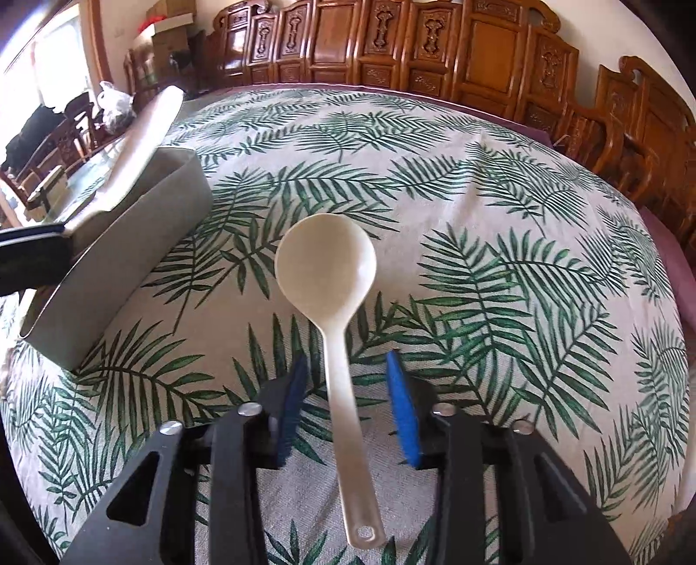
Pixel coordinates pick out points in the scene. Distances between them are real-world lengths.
As the crow flies, pixel <157, 216> to pixel <260, 370> is 136 millimeters.
Seen from the camera, pixel <548, 257> lies at a depth of 170 millimeters.
The range from the camera to pixel <473, 314> is 143 millimeters.
